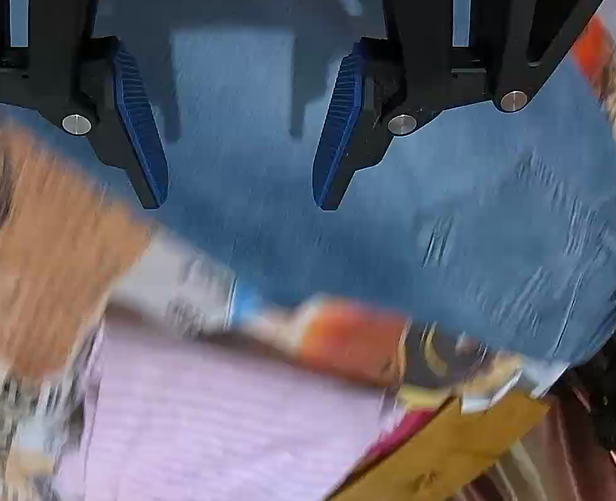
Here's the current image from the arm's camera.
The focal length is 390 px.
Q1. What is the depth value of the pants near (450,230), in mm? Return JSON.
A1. {"answer_mm": 211}

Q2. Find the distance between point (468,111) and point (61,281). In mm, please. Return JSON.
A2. {"answer_mm": 272}

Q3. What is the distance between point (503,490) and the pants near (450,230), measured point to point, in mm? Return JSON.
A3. {"answer_mm": 1603}

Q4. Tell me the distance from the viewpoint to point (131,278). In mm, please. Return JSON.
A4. {"answer_mm": 234}

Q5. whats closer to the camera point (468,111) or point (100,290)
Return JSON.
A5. {"answer": "point (468,111)"}

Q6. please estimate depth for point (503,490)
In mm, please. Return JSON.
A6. {"answer_mm": 1234}

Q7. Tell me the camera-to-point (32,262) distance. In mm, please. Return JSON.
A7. {"answer_mm": 213}

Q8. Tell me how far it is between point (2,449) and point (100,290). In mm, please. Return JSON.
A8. {"answer_mm": 343}

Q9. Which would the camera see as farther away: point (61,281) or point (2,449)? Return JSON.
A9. {"answer": "point (2,449)"}

